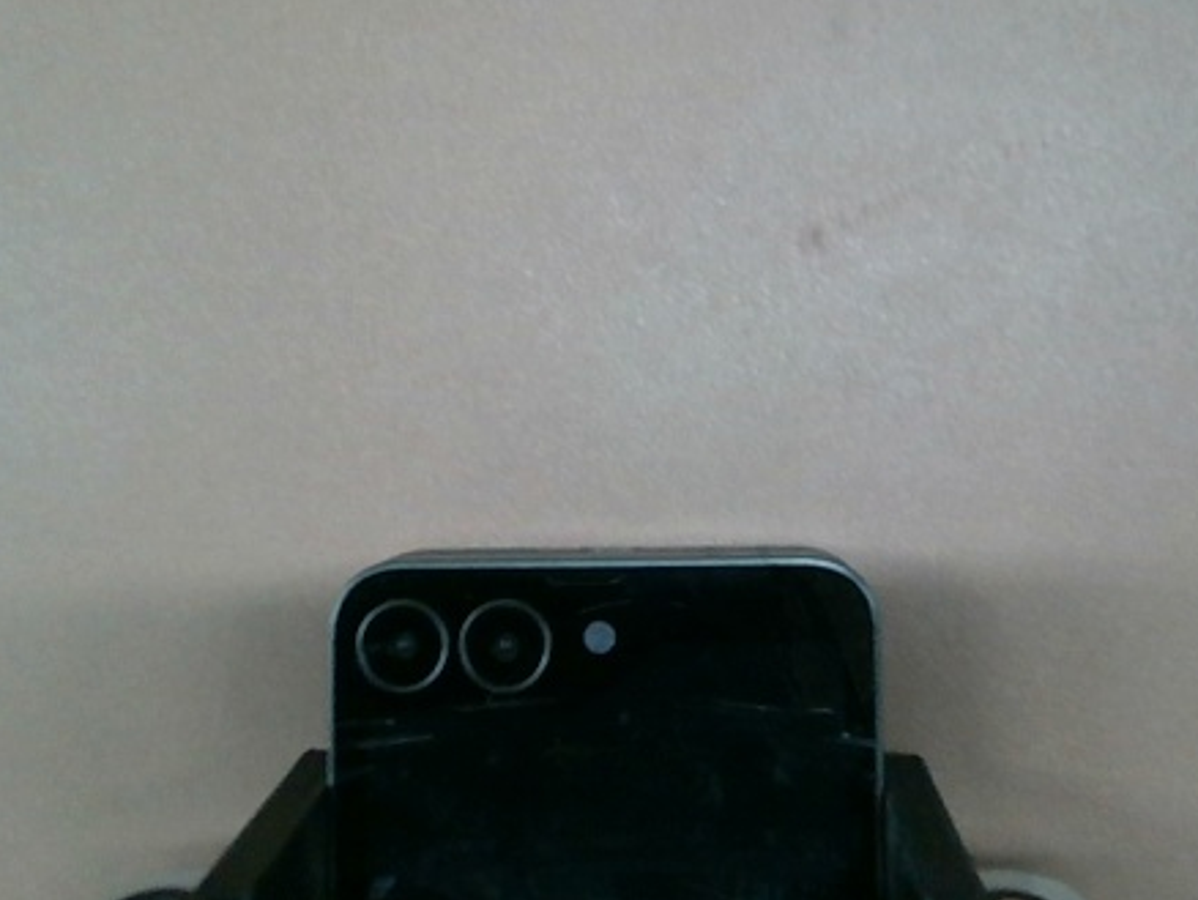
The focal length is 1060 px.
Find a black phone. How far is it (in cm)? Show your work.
Location: (605, 761)
Endpoints: (332, 793), (882, 793)
Size in pixels = 882 − 332 = 550 px
True size ≈ 6.9 cm
Depth = focal length × true size / size in pixels = 1060 × 6.9 / 550 = 13.3 cm
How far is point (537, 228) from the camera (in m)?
0.157
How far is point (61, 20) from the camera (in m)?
0.163
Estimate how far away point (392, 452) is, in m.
0.157
